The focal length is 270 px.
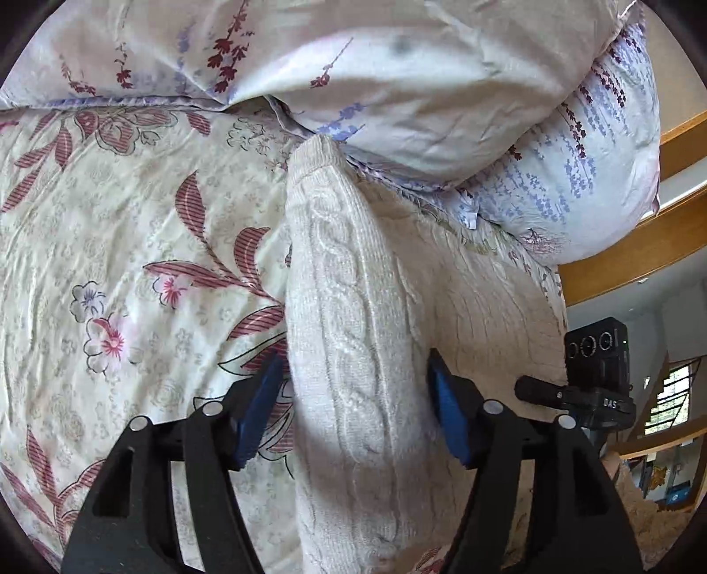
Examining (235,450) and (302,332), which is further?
(302,332)

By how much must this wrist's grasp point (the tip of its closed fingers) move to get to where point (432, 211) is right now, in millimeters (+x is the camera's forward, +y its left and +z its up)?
(108, -76, 107)

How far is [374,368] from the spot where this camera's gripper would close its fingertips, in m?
0.045

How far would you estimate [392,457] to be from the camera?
3.04 inches

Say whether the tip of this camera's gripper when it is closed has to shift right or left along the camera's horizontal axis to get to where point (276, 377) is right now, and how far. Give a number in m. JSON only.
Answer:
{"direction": "left", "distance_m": 0.029}

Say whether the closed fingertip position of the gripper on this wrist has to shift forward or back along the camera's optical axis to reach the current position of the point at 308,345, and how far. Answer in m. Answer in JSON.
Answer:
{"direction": "back", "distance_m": 0.038}

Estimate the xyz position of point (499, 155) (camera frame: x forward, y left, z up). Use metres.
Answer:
(0.190, -0.129, 0.116)

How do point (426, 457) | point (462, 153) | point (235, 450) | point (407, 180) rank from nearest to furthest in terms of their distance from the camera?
point (235, 450) < point (426, 457) < point (462, 153) < point (407, 180)

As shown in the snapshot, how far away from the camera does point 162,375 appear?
0.085 meters

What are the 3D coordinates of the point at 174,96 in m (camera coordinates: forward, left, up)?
(0.110, 0.111, 0.120)

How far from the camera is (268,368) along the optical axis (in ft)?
0.313

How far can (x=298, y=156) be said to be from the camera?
131mm

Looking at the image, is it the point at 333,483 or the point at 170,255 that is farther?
the point at 170,255

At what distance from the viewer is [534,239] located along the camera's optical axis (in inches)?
13.62

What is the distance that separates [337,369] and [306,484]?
0.046 metres

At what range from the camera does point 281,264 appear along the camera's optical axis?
132mm

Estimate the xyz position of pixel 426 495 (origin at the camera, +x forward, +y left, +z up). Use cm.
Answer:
(7.8, -2.8, -7.9)

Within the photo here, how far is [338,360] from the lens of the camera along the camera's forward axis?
0.286ft

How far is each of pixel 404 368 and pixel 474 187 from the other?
0.249 m

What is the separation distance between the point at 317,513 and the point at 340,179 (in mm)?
137

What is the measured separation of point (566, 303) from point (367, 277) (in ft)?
6.141

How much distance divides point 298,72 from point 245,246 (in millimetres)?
96

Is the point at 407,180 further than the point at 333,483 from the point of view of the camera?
Yes

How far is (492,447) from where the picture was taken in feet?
0.183

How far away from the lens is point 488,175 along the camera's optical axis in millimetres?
249

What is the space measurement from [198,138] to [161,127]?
0.026 meters

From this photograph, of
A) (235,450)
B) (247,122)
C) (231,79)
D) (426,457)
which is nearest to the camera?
(235,450)
